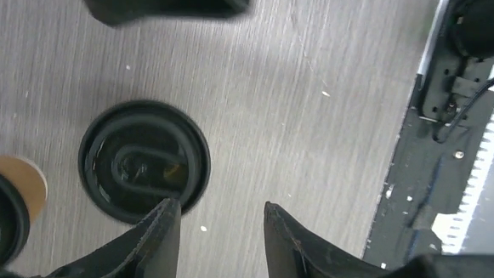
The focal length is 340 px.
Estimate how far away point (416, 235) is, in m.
0.393
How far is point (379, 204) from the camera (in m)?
0.379
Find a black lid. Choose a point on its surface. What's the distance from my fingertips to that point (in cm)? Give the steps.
Where the fingertips would meet: pixel (221, 206), depth ≈ 14.9 cm
Black lid: pixel (144, 154), depth ≈ 21.5 cm
Ahead = object depth - fingertip depth = 21.5 - 14.9 = 6.6 cm
Right of the fingertips ≈ -5.1 cm
Down from the fingertips ≈ -2.5 cm
Total distance = √(ahead² + right² + down²) = √(6.6² + (-5.1)² + (-2.5)²) = 8.7 cm
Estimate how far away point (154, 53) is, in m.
0.304
